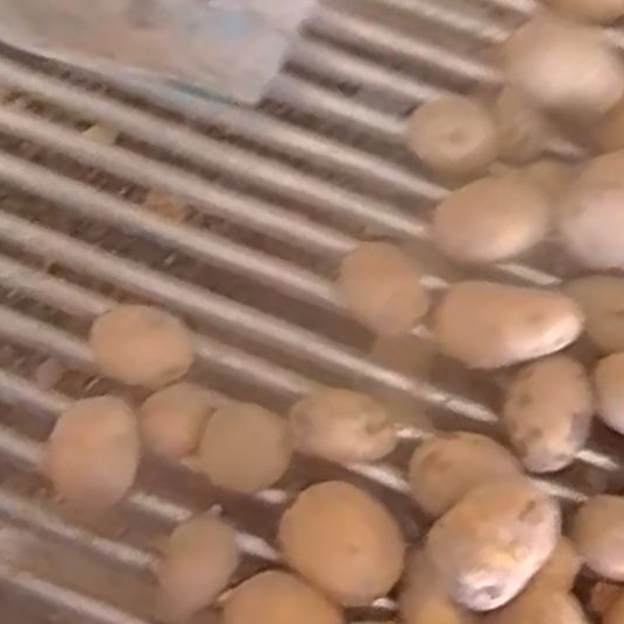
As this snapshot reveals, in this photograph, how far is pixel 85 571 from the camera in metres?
0.55

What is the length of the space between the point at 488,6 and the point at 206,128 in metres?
0.25

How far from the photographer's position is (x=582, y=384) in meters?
0.55

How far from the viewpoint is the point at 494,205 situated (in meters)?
0.57

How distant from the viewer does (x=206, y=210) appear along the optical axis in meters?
0.62

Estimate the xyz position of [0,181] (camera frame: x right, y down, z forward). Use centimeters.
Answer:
(-22.6, -9.5, 61.5)

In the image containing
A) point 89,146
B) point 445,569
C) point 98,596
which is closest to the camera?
point 445,569

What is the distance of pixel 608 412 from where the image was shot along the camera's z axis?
54.2 centimetres

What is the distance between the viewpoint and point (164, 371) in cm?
54.7

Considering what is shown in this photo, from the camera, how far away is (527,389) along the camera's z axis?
554mm

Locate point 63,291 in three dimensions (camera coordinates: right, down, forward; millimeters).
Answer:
(-171, -14, 587)

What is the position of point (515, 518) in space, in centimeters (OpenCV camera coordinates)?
(11.2, 11.3, 48.7)

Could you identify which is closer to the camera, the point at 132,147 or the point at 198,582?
the point at 198,582

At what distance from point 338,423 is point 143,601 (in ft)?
0.56

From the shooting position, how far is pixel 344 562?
51.3 cm

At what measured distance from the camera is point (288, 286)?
608 mm

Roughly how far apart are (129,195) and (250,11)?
0.17 meters

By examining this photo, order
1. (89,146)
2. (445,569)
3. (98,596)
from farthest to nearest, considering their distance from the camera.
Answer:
(89,146)
(98,596)
(445,569)

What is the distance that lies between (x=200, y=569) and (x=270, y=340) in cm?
15.5

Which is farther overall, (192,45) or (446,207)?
(446,207)

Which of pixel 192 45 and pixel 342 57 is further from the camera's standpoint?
pixel 342 57

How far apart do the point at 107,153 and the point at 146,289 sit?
0.11 meters

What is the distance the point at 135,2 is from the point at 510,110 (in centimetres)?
26.4
